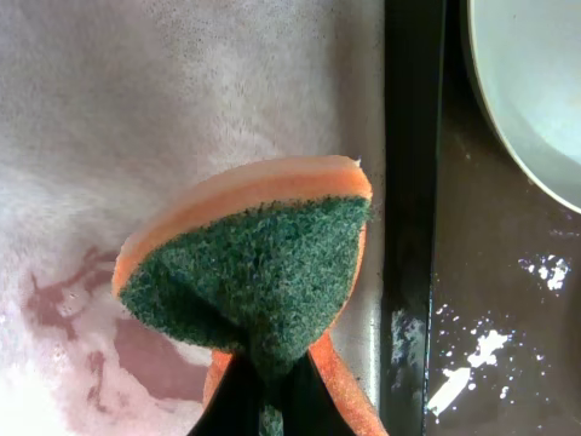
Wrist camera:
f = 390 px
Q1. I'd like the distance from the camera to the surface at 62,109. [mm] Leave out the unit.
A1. 128

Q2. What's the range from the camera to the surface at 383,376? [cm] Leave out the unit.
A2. 16.3

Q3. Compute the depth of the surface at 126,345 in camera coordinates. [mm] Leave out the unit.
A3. 147

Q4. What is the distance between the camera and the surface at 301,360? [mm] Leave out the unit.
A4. 79

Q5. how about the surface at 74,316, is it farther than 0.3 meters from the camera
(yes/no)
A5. no

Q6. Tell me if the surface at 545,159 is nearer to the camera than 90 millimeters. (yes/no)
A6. no

